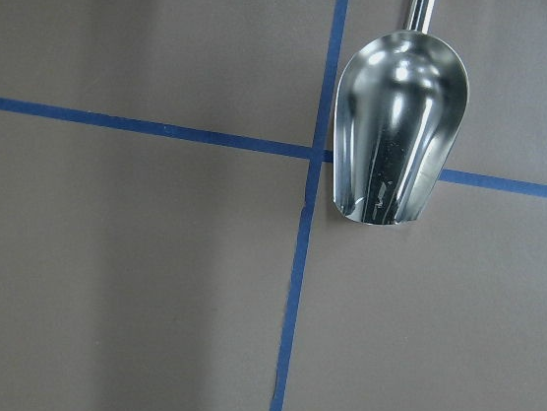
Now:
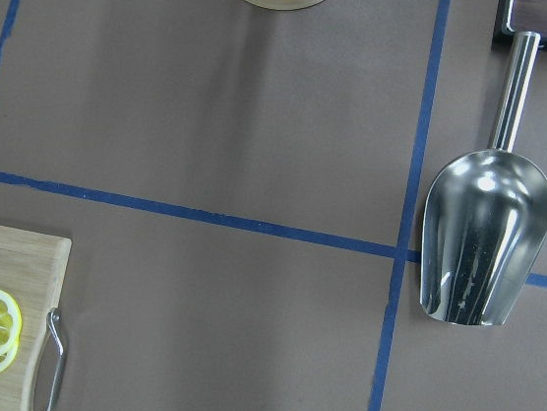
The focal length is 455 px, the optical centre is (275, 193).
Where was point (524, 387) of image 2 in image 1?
[441, 285]
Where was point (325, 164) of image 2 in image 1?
[235, 59]
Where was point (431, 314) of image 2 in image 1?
[347, 216]
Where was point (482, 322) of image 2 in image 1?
[397, 221]
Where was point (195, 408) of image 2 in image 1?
[104, 323]
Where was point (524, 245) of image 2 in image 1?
[439, 138]
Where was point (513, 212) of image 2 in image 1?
[427, 103]
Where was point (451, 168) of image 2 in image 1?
[364, 55]
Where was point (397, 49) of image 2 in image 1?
out of view
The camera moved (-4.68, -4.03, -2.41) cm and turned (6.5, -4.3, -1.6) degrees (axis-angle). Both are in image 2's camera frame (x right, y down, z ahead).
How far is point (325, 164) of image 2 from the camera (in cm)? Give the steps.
Match in image 1: (235, 59)
Lens distortion: small
Without the rotation = (235, 59) rotated by (-6.5, 4.3, 1.6) degrees = (273, 113)
Shift in x = 273 - 325 = -52 px
Pixels from centre = 273 - 275 = -2 px
Depth = (focal length · move right - pixels from centre · move ahead) / shift = (455 · (-4.68) - (-2) · (-2.41)) / (-52) = (-2129.4 - 4.82) / (-52) = -2134.22 / (-52) = 41.0 cm
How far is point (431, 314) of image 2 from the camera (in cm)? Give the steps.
Match in image 1: (347, 216)
Lens distortion: small
Without the rotation = (347, 216) rotated by (-6.5, 4.3, 1.6) degrees = (382, 272)
Shift in x = 382 - 431 = -49 px
Pixels from centre = 382 - 275 = 107 px
Depth = (focal length · move right - pixels from centre · move ahead) / shift = (455 · (-4.68) - 107 · (-2.41)) / (-49) = (-2129.4 - (-257.87)) / (-49) = -1871.53 / (-49) = 38.2 cm
